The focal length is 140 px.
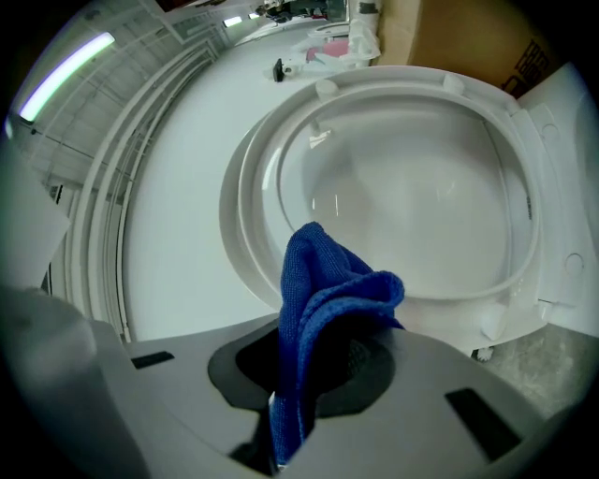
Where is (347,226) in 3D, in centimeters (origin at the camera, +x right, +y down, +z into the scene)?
(6.6, -2.1, 20.3)

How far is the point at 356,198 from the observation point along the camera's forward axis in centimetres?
19.9

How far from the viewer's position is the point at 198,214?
1.315ft

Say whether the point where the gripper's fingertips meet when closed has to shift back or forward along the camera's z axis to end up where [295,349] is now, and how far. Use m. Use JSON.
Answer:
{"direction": "back", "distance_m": 0.033}

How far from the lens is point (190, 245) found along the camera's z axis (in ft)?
1.366

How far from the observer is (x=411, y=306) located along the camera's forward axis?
0.163 meters

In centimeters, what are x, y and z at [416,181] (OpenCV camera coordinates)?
(17.1, -8.9, 16.9)

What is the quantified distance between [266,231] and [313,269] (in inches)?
6.40

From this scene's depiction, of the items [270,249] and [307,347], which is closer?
[307,347]

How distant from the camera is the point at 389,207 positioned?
0.185 meters

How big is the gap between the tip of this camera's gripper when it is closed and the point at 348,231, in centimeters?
13.9

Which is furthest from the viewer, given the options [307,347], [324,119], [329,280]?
[324,119]

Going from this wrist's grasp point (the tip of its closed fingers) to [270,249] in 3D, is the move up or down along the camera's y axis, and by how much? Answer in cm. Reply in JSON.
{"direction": "up", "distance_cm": 3.9}

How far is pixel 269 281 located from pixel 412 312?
0.724 ft

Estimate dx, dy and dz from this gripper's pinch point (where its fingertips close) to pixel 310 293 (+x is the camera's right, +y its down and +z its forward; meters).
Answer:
(0.011, -0.020, -0.020)

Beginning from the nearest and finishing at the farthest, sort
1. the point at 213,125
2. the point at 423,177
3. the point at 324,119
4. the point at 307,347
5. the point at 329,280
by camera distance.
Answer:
the point at 307,347 < the point at 329,280 < the point at 423,177 < the point at 324,119 < the point at 213,125

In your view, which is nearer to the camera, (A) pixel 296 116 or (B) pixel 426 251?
(B) pixel 426 251

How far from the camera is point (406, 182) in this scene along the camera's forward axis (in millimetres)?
175

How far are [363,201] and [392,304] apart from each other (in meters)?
0.161

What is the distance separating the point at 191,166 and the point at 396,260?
27.00 inches

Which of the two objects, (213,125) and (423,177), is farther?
(213,125)

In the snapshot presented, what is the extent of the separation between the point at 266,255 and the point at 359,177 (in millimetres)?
197

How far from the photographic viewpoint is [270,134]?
0.222 m

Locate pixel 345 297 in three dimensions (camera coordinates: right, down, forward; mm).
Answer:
(25, 33, 78)

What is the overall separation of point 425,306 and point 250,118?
2.067 feet

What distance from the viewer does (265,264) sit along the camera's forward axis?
229 mm

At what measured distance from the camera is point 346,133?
0.199 meters
